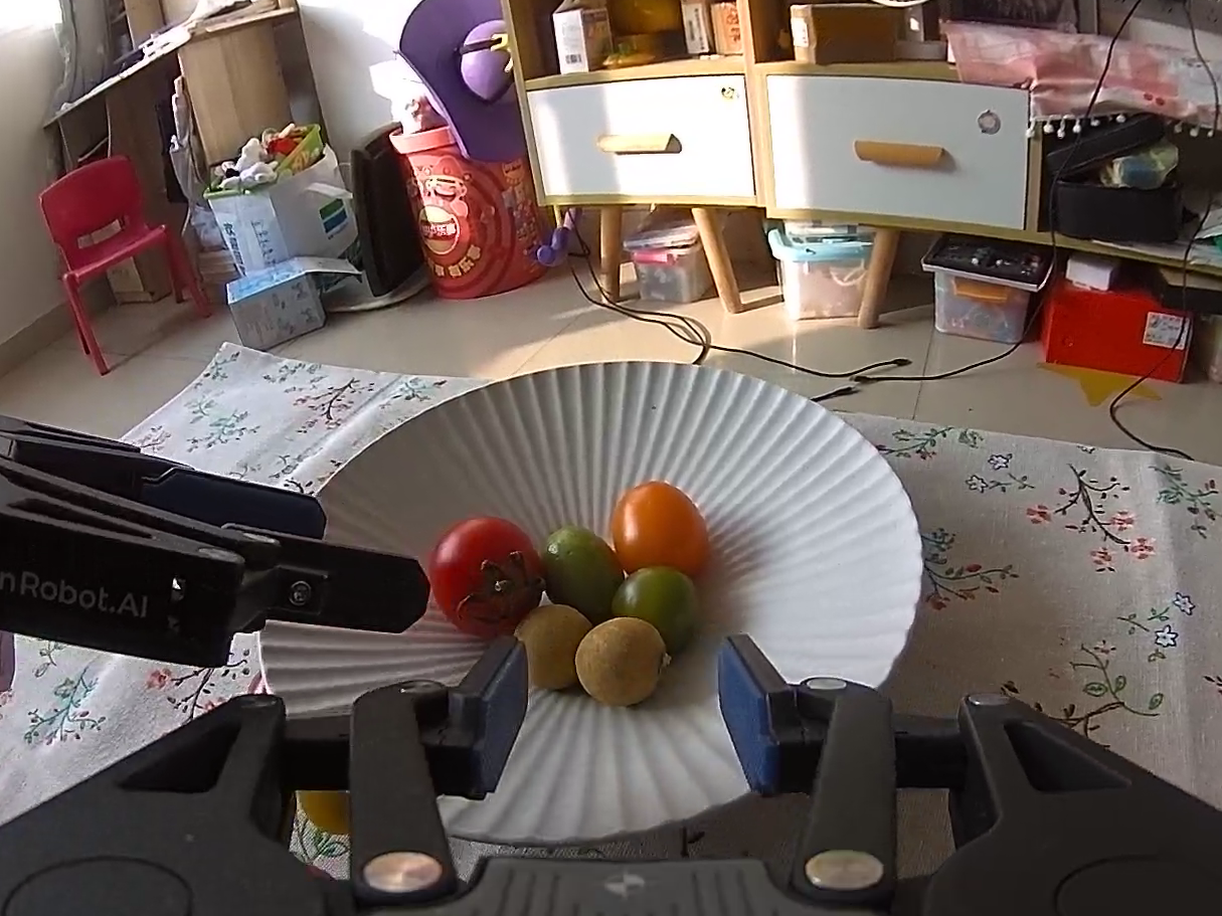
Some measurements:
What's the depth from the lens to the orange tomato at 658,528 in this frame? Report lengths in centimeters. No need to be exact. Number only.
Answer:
24
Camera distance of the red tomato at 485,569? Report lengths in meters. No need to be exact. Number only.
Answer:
0.22
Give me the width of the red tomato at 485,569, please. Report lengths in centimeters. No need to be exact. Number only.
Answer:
4
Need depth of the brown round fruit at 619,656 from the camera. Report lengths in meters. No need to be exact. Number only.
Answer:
0.20
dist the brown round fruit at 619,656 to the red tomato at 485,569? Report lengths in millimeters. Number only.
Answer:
48
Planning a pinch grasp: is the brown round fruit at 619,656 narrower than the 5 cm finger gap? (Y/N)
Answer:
Y
